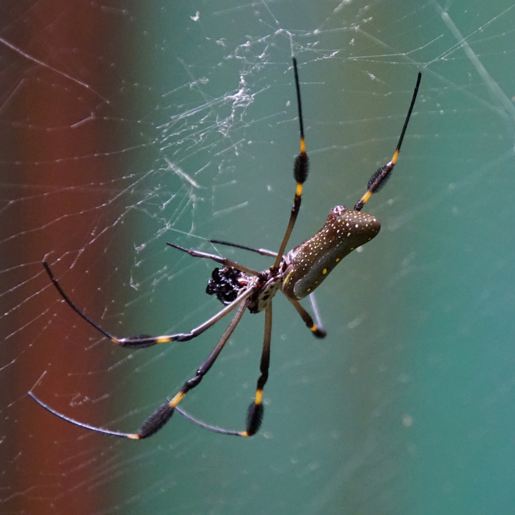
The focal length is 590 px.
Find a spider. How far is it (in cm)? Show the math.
Position in the image: (260, 285)
Edges: (108, 434), (420, 76)
Apparent span = √((420 − 108)² + (434 − 76)²) = 475 px
True span ≈ 10.0 cm
Distance = focal length × true span / apparent span = 590 × 10.0 / 475 = 12.4 cm
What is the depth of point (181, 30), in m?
0.156
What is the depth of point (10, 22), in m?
0.132
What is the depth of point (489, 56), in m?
0.180
